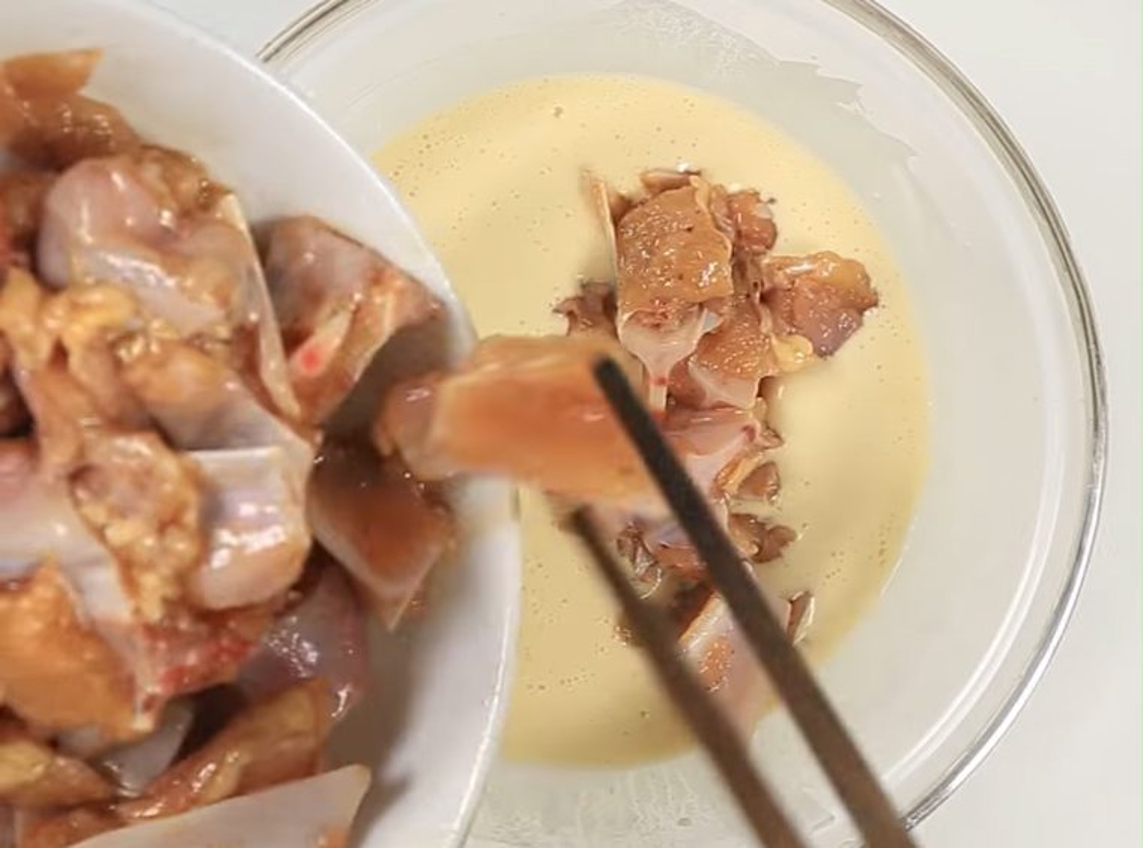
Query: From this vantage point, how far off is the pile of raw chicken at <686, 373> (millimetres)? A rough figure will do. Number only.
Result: 564
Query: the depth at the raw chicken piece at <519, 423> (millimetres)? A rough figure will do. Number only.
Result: 410
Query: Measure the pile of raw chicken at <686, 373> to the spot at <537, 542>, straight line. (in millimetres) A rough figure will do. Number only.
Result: 58
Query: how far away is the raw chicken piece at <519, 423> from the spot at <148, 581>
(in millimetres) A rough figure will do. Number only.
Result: 74
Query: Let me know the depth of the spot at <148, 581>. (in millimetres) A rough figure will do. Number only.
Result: 406
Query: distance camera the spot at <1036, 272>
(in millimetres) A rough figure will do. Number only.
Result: 578
